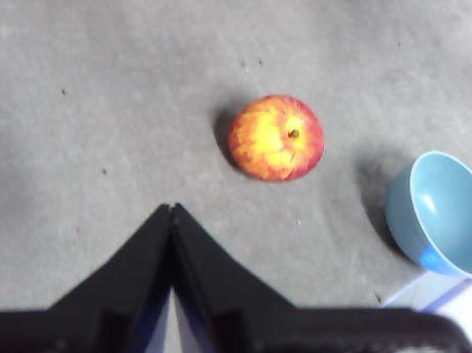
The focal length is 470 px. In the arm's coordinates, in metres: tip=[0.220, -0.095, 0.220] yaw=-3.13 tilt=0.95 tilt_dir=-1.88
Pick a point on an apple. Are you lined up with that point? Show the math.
Apple: at (276, 133)
Going straight down, the gripper lands at: (34, 329)
Gap right in the image ≈ 0.164 m
Gap up in the image ≈ 0.148 m
Image right, in the arm's axes = (cos(yaw), sin(yaw)) = (cos(-3.13), sin(-3.13)) = (-1.000, -0.012)
Image up, in the arm's axes = (-sin(yaw), cos(yaw)) = (0.012, -1.000)
Move = gap right · image right + gap up · image up = 0.164 · (-1.000, -0.012) + 0.148 · (0.012, -1.000) = (-0.162, -0.150) m
Target = tip + move = (0.220, -0.095) + (-0.162, -0.150) = (0.058, -0.245) m
Distance to move = √((-0.162)² + (-0.150)²) = 0.221 m
Lined up (within 0.02 m)? 0.221 ≥ 0.02, so no
